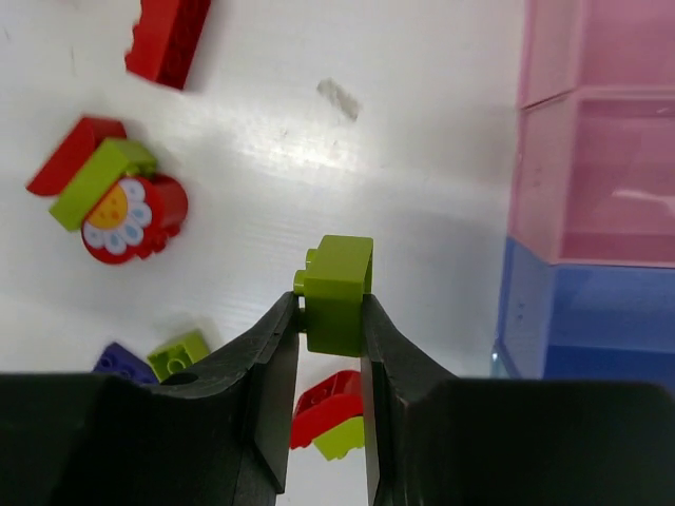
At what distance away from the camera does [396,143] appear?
25.3cm

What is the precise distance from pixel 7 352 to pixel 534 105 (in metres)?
0.408

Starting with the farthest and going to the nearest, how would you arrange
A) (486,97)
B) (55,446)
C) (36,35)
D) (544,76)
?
1. (36,35)
2. (486,97)
3. (544,76)
4. (55,446)

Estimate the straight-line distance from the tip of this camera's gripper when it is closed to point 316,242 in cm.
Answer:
12.6

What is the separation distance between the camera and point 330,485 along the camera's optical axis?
0.312m

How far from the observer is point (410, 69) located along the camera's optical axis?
9.55 inches

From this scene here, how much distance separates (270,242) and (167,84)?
113 millimetres

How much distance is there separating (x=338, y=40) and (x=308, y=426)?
0.788 feet

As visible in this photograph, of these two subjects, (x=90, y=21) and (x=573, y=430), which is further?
(x=90, y=21)

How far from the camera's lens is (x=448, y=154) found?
0.823 ft

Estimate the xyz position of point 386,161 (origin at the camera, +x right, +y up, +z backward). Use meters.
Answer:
(0.024, 0.054, -0.256)

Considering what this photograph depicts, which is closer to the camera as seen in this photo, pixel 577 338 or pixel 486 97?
pixel 486 97

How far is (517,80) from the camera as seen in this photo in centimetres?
23.8

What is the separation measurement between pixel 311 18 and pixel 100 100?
147mm

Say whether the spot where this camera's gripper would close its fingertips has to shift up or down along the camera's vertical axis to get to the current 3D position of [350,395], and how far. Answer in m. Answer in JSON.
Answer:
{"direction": "down", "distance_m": 0.073}

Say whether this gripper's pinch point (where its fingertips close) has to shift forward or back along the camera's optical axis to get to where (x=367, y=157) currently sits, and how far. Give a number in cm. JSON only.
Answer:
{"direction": "forward", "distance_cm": 10.7}

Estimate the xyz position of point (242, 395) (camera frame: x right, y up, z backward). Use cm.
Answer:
(-1.7, -2.4, -6.8)

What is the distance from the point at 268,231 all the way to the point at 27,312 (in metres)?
0.200

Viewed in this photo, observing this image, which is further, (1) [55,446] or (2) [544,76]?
(2) [544,76]

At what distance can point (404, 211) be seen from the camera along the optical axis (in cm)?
26.1

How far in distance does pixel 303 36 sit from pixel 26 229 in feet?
0.776

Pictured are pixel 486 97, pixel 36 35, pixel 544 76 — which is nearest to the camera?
pixel 544 76

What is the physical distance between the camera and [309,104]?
0.253 meters

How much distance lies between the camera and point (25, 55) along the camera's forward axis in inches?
10.44

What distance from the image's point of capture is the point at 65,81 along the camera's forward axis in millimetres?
266

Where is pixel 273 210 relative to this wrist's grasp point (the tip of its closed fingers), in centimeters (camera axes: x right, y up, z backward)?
(-4.2, 4.5, -12.1)

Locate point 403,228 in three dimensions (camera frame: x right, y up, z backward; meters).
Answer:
(0.036, 0.014, -0.264)
